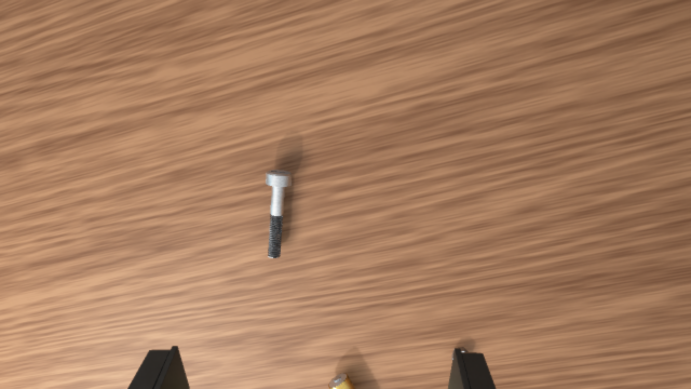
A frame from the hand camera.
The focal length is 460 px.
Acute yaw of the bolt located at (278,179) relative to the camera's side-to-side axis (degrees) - 84°
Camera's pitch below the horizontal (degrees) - 74°
